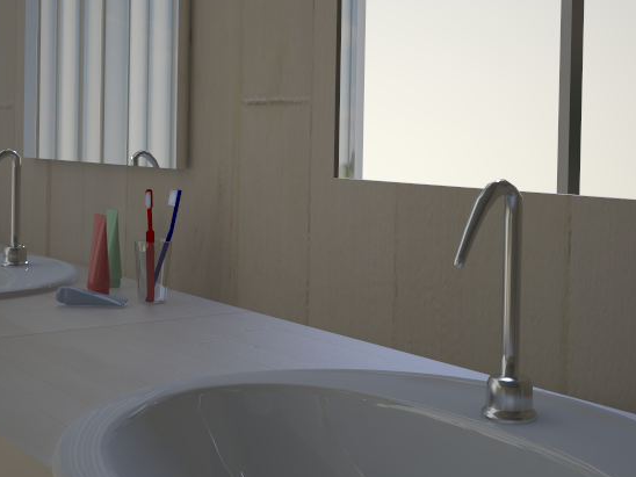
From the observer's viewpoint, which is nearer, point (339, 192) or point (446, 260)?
point (446, 260)

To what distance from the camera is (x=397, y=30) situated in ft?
4.15

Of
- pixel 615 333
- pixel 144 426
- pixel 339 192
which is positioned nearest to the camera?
pixel 144 426

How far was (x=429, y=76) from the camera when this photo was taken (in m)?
1.22

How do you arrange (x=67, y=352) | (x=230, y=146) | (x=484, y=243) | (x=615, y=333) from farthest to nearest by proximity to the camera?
(x=230, y=146) → (x=67, y=352) → (x=484, y=243) → (x=615, y=333)

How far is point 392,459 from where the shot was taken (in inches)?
39.5

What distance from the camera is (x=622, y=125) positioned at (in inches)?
39.9

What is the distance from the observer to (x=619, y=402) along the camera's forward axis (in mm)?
1033

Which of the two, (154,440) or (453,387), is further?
(453,387)

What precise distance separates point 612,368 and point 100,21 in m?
1.20

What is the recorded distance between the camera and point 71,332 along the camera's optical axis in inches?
53.4

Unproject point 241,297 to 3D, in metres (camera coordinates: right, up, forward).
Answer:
(-0.12, -0.09, 1.56)

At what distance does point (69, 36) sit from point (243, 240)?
686 mm

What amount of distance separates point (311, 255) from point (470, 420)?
52cm

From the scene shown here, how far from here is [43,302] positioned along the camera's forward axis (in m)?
1.58

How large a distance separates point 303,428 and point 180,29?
0.82 metres

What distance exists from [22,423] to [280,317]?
1.93 feet

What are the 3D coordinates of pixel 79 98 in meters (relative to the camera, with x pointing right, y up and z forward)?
(-0.46, 0.27, 1.95)

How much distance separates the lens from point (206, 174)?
163 cm

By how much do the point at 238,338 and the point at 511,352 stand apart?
19.3 inches

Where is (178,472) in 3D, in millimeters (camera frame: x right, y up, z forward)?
(-131, -217, 978)

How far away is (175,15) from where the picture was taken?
1.64 m

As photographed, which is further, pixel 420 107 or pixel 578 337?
pixel 420 107
